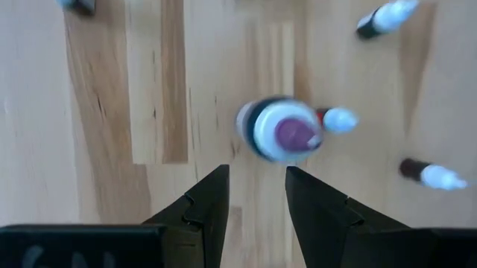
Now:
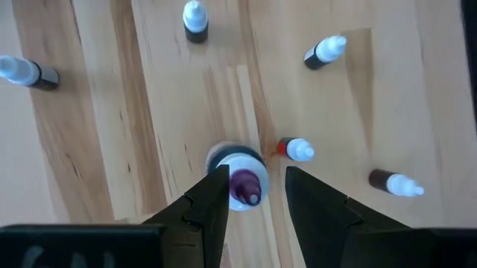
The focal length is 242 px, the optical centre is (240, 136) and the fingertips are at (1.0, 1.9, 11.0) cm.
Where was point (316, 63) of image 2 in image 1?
[370, 32]
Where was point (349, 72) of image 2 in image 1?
[402, 48]
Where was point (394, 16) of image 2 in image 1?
out of view
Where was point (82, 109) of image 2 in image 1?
[114, 43]
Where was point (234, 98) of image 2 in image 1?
[274, 57]
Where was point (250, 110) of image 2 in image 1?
[288, 72]
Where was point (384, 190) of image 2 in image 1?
[416, 180]
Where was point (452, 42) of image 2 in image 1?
out of view
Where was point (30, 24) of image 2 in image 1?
out of view
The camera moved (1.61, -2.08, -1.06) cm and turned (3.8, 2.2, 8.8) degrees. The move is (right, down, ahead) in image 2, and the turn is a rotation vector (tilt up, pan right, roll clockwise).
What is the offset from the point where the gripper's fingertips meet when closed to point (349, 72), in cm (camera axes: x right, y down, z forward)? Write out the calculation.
In image 1: (402, 48)
Lens distortion: small
With the camera's turn undone = (402, 48) rotated by (-3.8, -2.2, -8.8) degrees = (372, 46)
Shift in y = 46 − 72 = -26 px
Pixels from centre = 46 − 136 = -90 px
Depth = (focal length × move down − pixels from centre × move ahead) ÷ shift = (242 × (-2.08) − (-90) × (-1.06)) ÷ (-26) = (-503.36 − 95.4) ÷ (-26) = -598.76 ÷ (-26) = 23.0 cm
Right of the camera = (x − centre x) × depth ÷ focal length = (349 − 240) × 23.0 ÷ 242 = 10.4 cm
Down from the camera = (y − centre y) × depth ÷ focal length = (72 − 136) × 23.0 ÷ 242 = -6.1 cm
Offset = (right, down, depth) − fingertips = (10.4, -6.1, 23.0) − (1.0, 1.9, 11.0) = (9.4, -8.0, 12.0) cm
If I closed now, would that point be between the fingertips? no
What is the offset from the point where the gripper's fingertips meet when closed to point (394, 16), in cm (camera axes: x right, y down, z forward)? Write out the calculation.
In image 1: out of view, so can't triangulate
Depth ≈ 23.2 cm
Right of the camera ≈ 15.0 cm
Down from the camera ≈ -11.7 cm
Offset = (right, down, depth) − fingertips = (15.0, -11.7, 23.2) − (1.0, 1.9, 11.0) = (14.0, -13.6, 12.2) cm
If I closed now, would that point be between the fingertips? no
